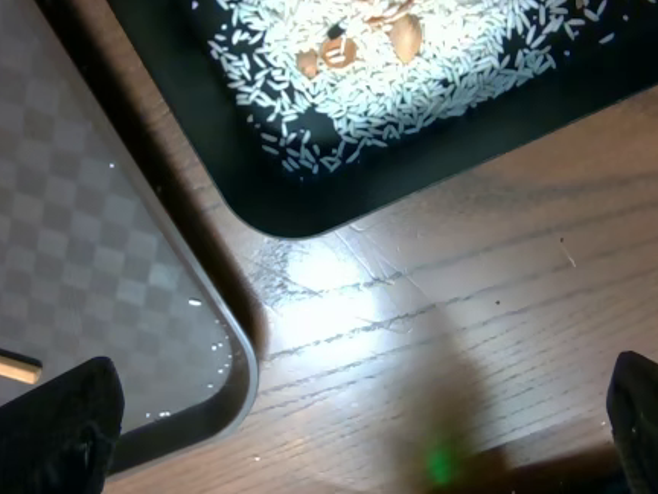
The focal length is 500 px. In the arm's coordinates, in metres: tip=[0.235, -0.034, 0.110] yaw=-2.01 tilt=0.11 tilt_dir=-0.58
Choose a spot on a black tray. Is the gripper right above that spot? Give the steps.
Black tray: at (375, 206)
Going straight down, the gripper lands at: (351, 209)
Gap right in the picture ~ 0.008 m
Gap up in the picture ~ 0.014 m
Picture right, in the arm's axes = (cos(yaw), sin(yaw)) = (cos(-2.01), sin(-2.01)) = (-0.425, -0.905)
Picture up, in the arm's axes = (-sin(yaw), cos(yaw)) = (0.905, -0.425)
Move = gap right * picture right + gap up * picture up = 0.008 * (-0.425, -0.905) + 0.014 * (0.905, -0.425) = (0.009, -0.013) m
Goal = tip + move = (0.235, -0.034) + (0.009, -0.013) = (0.244, -0.047) m
Length of the move = sqrt(0.009**2 + (-0.013)**2) = 0.016 m
Lined up (within 0.02 m)? 0.016 < 0.02, so yes
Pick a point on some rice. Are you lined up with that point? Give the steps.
Rice: at (386, 52)
Going straight down, the gripper lands at: (351, 209)
Gap right in the picture ~ 0.013 m
Gap up in the picture ~ 0.064 m
Picture right, in the arm's axes = (cos(yaw), sin(yaw)) = (cos(-2.01), sin(-2.01)) = (-0.425, -0.905)
Picture up, in the arm's axes = (-sin(yaw), cos(yaw)) = (0.905, -0.425)
Move = gap right * picture right + gap up * picture up = 0.013 * (-0.425, -0.905) + 0.064 * (0.905, -0.425) = (0.052, -0.039) m
Goal = tip + move = (0.235, -0.034) + (0.052, -0.039) = (0.287, -0.073) m
Length of the move = sqrt(0.052**2 + (-0.039)**2) = 0.065 m
Lined up (within 0.02 m)? 0.065 >= 0.02, so no
